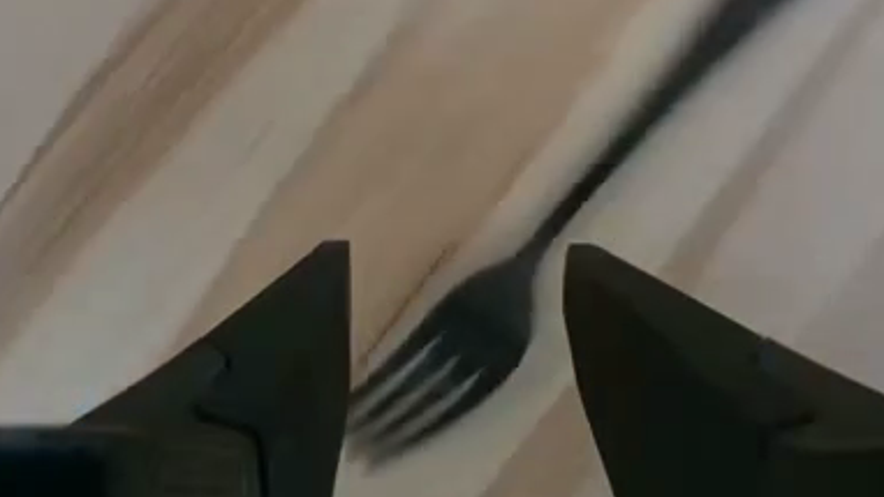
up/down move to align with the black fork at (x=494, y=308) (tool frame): 3.7 cm down
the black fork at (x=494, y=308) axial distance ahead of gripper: 4.9 cm
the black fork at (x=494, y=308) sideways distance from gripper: 1.2 cm right
